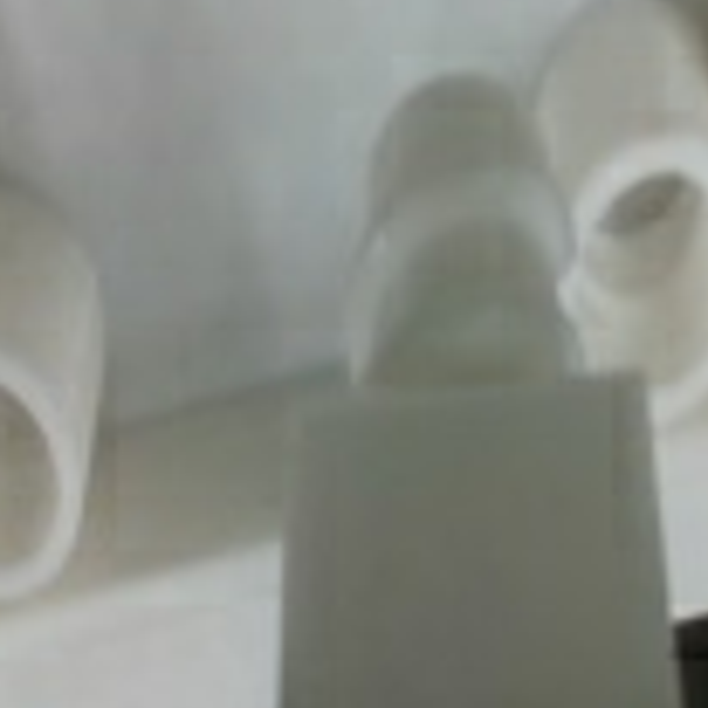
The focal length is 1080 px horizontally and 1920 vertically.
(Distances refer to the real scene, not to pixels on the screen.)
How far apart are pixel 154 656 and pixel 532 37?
0.297 feet

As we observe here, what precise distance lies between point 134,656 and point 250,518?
1.01 inches

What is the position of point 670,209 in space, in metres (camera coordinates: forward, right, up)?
(0.187, 0.055, 0.014)

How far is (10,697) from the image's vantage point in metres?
0.200

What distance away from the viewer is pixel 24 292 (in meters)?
0.181

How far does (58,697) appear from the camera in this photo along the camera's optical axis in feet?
0.654

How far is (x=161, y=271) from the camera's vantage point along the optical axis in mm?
199

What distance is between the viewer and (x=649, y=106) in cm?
16.7

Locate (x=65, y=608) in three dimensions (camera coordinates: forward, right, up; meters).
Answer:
(0.193, -0.051, -0.025)

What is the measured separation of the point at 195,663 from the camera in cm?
19.5

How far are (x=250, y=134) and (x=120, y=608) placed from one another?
2.05 inches

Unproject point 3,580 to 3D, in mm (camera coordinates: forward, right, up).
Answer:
(189, -60, -22)

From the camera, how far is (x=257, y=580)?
19.0 cm

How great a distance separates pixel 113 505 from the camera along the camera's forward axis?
0.200 metres

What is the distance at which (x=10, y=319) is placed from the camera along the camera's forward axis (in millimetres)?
177
